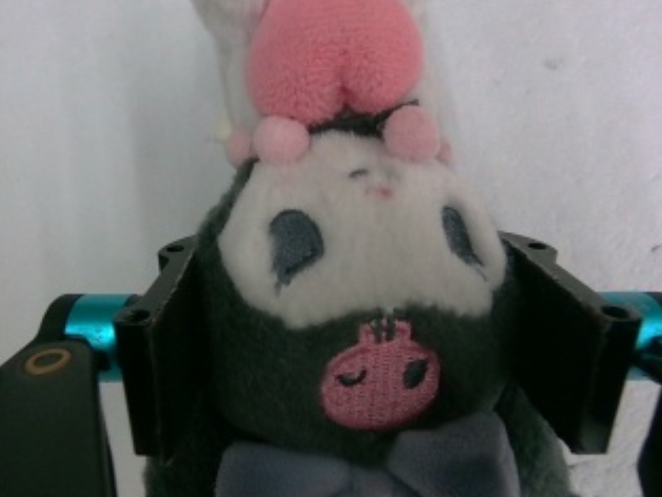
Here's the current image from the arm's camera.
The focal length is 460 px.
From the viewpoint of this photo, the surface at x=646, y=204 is 12 cm away.
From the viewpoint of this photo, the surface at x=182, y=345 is 7 cm away.
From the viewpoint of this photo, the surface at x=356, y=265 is 6 cm away.
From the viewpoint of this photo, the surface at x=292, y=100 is 8 cm away.
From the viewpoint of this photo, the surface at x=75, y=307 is 7 cm away.
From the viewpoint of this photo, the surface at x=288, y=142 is 8 cm away.
